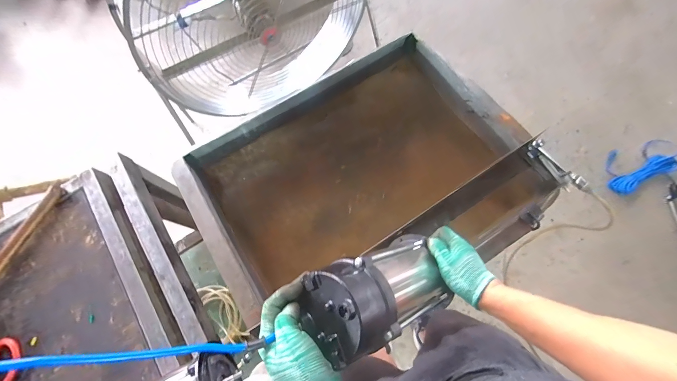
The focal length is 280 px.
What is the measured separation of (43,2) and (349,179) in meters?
2.283

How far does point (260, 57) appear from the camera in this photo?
0.996 meters

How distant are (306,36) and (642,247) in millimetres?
1675

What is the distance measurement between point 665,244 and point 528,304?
4.902 feet

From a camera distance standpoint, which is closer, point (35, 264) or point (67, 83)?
point (35, 264)

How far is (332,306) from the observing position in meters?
0.347

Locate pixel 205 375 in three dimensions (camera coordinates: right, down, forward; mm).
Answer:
(-208, 288, 444)

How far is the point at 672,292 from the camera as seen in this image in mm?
1216

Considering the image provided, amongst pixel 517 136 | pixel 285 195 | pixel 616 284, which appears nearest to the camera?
pixel 517 136

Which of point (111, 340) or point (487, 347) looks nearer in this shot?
point (487, 347)

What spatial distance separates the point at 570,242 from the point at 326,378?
1.500 metres

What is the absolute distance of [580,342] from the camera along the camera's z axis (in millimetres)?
339

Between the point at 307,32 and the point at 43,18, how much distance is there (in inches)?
73.79

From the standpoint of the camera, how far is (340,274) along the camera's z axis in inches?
13.99

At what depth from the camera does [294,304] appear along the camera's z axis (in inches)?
14.52

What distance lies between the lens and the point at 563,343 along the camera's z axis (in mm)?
352

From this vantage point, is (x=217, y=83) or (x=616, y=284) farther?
(x=616, y=284)

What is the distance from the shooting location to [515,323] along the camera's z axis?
39.8 cm

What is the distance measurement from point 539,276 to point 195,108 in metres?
1.626

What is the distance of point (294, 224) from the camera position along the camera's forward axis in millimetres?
814

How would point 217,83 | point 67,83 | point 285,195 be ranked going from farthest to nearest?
point 67,83
point 217,83
point 285,195

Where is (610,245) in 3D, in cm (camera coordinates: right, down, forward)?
(122.8, 25.0, 128.6)

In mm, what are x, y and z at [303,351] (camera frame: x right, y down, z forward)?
(-40, 182, 323)
